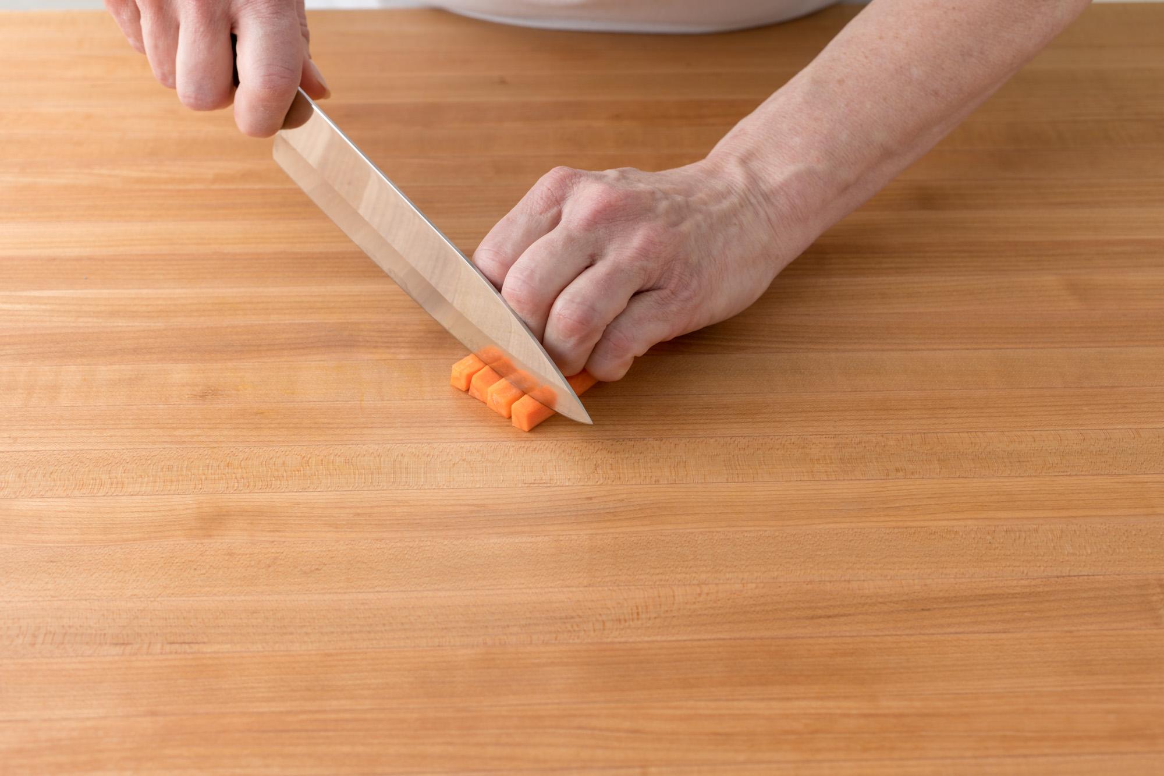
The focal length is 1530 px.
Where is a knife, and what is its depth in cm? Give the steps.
Pixel: (415, 254)
Opposite edges: (283, 121), (583, 422)
Span in pixels = sqrt((583 - 283)**2 + (422 - 121)**2) = 425 px
Actual span ~ 18.0 cm
Distance from the camera = focal length * actual span / span in pixels = 1530 * 18.0 / 425 = 64.8 cm
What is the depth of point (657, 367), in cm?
66.4
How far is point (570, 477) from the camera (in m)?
0.613
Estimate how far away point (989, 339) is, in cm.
67.6
